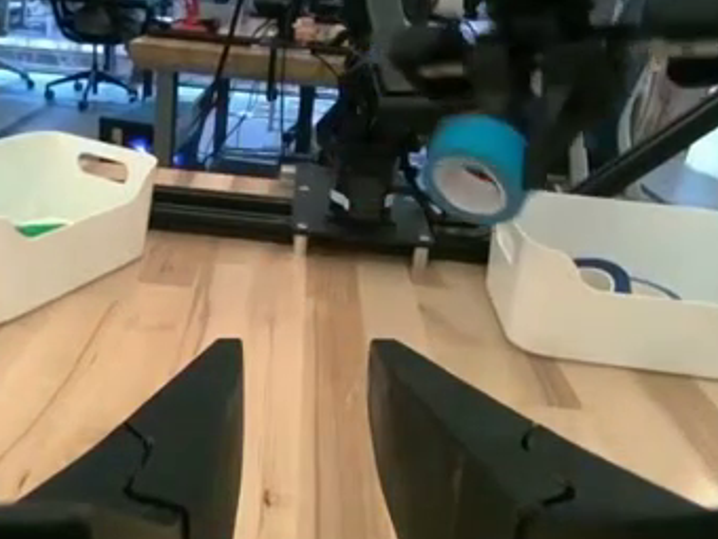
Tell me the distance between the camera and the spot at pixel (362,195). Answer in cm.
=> 62.6 centimetres
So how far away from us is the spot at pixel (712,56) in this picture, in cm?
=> 36.3 centimetres
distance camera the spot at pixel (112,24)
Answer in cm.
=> 332.6 centimetres
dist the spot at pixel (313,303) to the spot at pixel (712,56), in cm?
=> 29.8 centimetres
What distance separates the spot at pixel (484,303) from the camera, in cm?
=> 57.7 centimetres
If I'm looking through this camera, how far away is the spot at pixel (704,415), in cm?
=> 47.3 centimetres
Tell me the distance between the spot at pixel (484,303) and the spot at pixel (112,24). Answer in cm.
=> 332.6 centimetres
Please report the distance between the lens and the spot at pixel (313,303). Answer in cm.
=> 53.1 centimetres
